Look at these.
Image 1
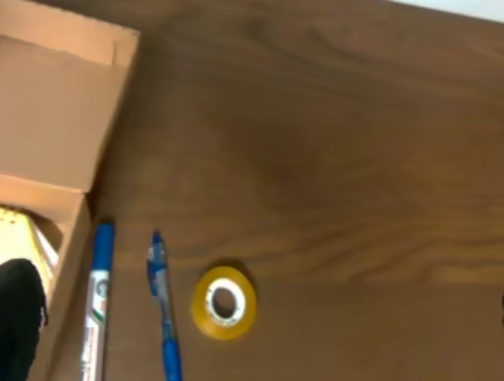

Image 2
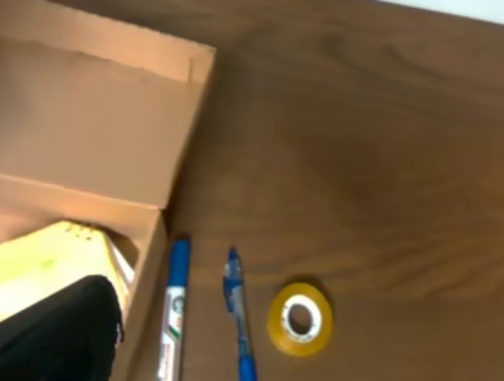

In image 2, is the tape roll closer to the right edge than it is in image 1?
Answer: Yes
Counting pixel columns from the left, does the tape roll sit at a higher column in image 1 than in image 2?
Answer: No
